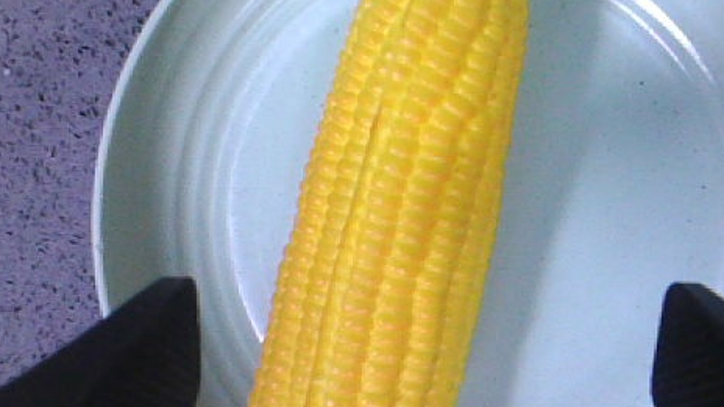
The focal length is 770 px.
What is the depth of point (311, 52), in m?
0.214
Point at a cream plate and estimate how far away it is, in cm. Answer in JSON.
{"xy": [681, 153], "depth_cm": 19.0}
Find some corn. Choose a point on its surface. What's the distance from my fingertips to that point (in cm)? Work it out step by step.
Where the fingertips would meet: at (434, 336), depth ≈ 12.0 cm
Corn: at (390, 247), depth ≈ 16.6 cm
Forward = object depth - fingertip depth = 16.6 - 12.0 = 4.6 cm
Right of the fingertips ≈ -0.9 cm
Down from the fingertips ≈ -0.8 cm
Total distance = √(forward² + right² + down²) = √(4.6² + (-0.9)² + (-0.8)²) = 4.8 cm
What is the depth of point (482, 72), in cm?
16.3
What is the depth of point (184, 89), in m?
0.215
